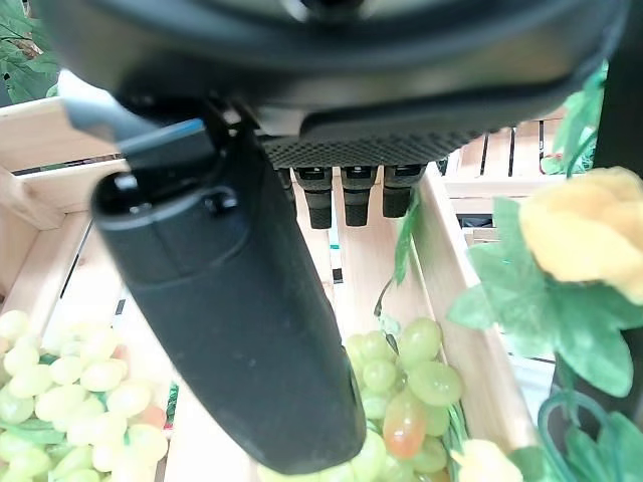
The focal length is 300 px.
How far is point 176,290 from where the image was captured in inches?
2.38

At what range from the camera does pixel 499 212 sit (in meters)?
0.076

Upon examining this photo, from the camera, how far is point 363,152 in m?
0.073

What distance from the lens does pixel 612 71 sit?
8.9 centimetres

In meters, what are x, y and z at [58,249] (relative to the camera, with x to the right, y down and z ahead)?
(-0.285, -0.003, 0.329)

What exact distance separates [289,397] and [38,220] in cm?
40.4

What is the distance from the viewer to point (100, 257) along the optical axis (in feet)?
1.045

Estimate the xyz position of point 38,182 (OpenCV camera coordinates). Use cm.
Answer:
(-29.7, -7.5, 31.7)

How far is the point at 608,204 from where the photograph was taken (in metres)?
0.062

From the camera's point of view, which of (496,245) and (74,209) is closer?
(496,245)

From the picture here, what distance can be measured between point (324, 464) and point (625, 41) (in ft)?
0.508

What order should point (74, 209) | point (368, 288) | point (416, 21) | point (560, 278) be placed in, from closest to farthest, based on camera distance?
point (416, 21), point (560, 278), point (368, 288), point (74, 209)

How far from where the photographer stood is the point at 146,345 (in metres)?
0.256

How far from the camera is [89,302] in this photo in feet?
0.960

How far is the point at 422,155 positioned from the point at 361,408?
81mm

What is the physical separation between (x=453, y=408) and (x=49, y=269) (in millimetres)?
396

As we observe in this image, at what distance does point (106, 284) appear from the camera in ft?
0.990

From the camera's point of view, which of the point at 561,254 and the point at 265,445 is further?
the point at 265,445

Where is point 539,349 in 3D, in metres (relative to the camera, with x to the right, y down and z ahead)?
(0.050, 0.022, 0.069)

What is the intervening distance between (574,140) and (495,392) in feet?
0.465

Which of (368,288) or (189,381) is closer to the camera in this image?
(189,381)

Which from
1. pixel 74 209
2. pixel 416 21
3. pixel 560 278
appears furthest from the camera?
pixel 74 209
